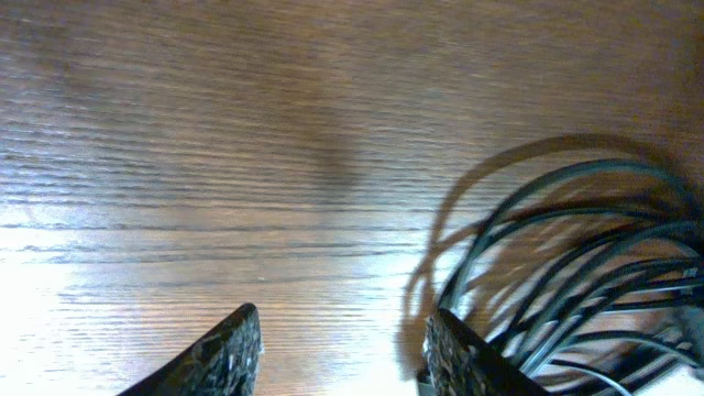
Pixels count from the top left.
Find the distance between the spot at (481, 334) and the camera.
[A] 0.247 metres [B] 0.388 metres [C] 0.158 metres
C
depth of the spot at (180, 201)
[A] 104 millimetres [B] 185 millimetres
A
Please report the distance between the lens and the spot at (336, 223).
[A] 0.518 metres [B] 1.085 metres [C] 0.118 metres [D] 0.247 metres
C
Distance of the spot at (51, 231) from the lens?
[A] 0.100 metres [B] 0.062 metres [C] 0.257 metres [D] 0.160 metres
A
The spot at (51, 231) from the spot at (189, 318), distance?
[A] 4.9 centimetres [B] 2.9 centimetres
A
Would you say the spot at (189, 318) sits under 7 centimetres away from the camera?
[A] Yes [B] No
B
